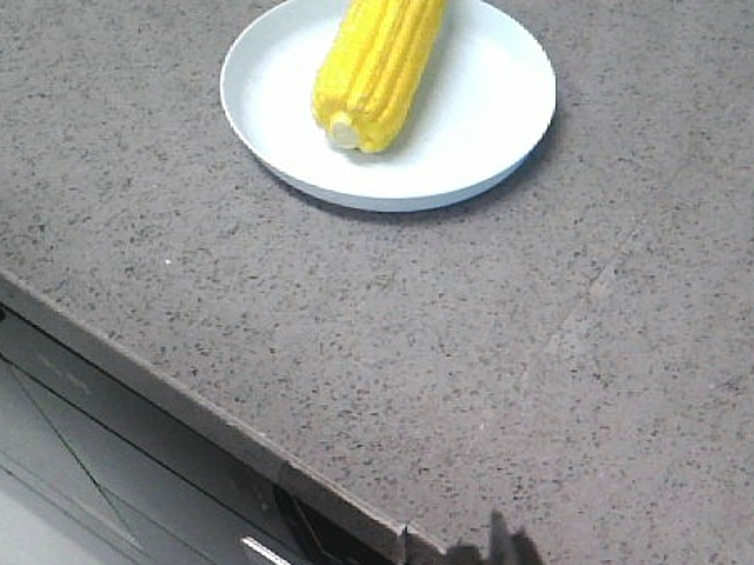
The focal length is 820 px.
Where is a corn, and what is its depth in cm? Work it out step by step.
Pixel: (371, 74)
Edges: (331, 51), (417, 83)
Span in pixels = √((417 - 331)² + (83 - 51)²) = 92 px
Real span ≈ 4.7 cm
Distance = focal length × real span / span in pixels = 820 × 4.7 / 92 = 41.9 cm
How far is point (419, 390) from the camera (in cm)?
37.1
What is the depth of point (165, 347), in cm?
37.4
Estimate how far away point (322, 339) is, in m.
0.382
